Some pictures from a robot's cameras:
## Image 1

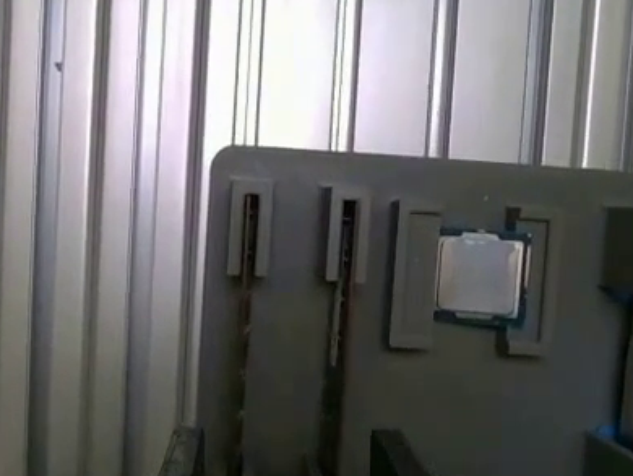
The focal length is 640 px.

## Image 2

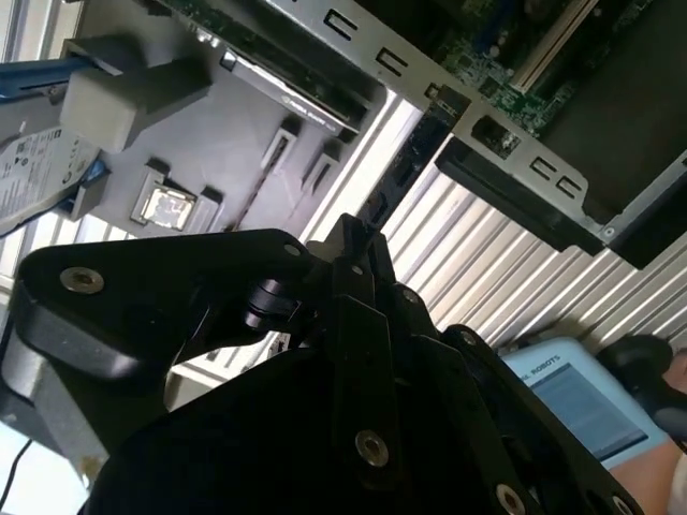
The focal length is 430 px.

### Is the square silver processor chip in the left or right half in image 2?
Left

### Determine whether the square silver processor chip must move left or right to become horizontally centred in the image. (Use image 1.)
Left

